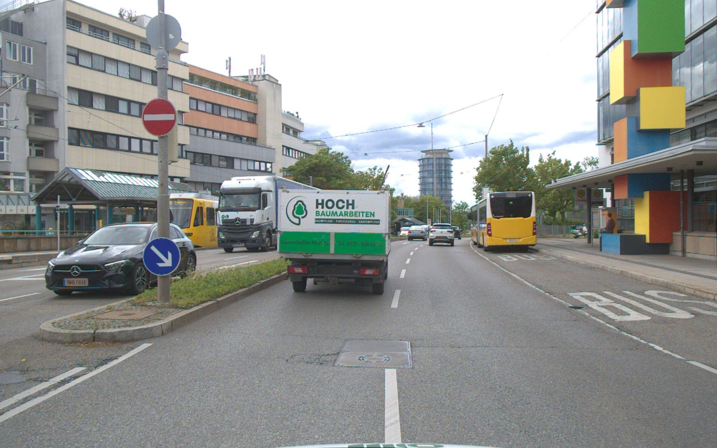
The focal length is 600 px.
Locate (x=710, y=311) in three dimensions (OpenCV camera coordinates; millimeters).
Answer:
(5955, 1489, 10383)

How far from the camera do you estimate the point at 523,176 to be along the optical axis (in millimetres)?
49459

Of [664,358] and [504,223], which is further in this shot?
[504,223]

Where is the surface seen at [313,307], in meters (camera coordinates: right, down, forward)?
(-0.92, 1.50, 10.87)

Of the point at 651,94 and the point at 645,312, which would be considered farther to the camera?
the point at 651,94

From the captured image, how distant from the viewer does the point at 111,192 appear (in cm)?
3940

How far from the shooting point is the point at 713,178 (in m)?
29.4

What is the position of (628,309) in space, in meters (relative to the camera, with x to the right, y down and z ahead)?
(4.80, 1.54, 10.96)

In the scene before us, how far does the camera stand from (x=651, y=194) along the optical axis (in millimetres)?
24392

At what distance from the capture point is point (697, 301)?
11.6 metres

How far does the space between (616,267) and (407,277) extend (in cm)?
652

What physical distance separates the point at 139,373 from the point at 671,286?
12161 mm

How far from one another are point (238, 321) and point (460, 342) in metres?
3.43

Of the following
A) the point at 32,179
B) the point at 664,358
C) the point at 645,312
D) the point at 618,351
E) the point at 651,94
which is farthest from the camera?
the point at 32,179

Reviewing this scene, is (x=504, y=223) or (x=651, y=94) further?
(x=504, y=223)

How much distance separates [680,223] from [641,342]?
60.8ft

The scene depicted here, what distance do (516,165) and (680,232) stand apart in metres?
26.0

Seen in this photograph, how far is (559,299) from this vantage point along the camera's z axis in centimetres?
1253

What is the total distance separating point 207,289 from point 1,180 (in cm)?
5295

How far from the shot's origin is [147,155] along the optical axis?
6818 cm

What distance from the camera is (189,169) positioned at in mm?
74286

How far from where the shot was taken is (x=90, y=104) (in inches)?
2442

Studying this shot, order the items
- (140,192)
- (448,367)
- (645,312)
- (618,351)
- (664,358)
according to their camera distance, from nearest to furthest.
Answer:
(448,367) → (664,358) → (618,351) → (645,312) → (140,192)
